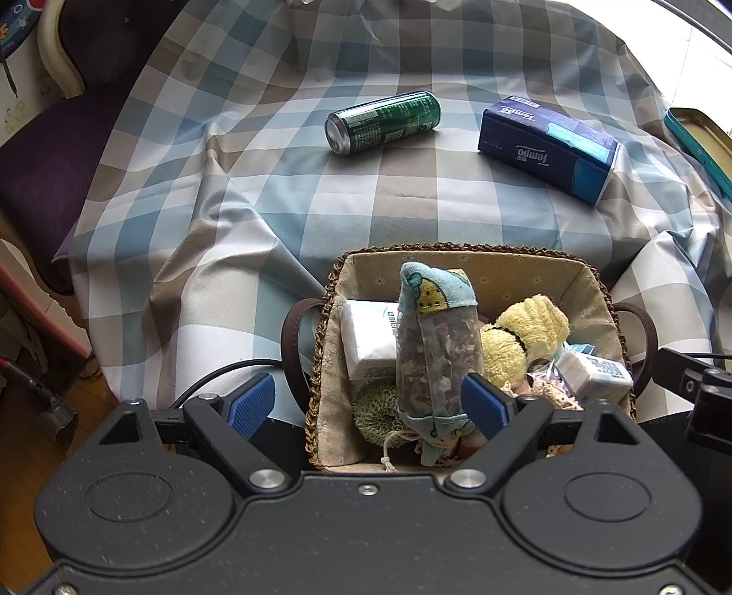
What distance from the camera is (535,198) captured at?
0.319 meters

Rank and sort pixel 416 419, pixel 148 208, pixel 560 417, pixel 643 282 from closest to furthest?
1. pixel 560 417
2. pixel 416 419
3. pixel 643 282
4. pixel 148 208

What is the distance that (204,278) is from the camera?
24.8cm

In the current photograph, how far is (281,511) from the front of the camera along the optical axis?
51 millimetres

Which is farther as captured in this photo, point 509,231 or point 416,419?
point 509,231

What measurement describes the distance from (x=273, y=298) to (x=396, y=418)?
0.137 meters

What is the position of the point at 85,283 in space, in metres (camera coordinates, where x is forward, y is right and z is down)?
(0.335, -0.376, -0.021)

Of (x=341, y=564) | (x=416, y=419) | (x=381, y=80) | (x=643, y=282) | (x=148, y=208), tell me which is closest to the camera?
(x=341, y=564)

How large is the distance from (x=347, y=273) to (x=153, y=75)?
1.695 feet

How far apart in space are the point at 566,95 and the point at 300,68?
0.533m

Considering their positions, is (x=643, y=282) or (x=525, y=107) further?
(x=525, y=107)

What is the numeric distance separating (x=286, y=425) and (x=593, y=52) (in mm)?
841

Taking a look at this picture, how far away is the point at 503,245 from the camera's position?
0.273m

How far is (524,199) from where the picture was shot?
0.320m

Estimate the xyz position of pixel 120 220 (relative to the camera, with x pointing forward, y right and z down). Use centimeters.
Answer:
(34.8, -32.5, -10.1)

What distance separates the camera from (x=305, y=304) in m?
0.233

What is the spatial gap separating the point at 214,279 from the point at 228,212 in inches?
3.39

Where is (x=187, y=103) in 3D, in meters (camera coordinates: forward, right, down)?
(0.465, -0.321, -0.343)

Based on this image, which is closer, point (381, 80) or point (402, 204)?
point (402, 204)

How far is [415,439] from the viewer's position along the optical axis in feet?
0.677

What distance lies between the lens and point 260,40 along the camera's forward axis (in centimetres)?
49.6

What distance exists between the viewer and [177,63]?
1.381 feet
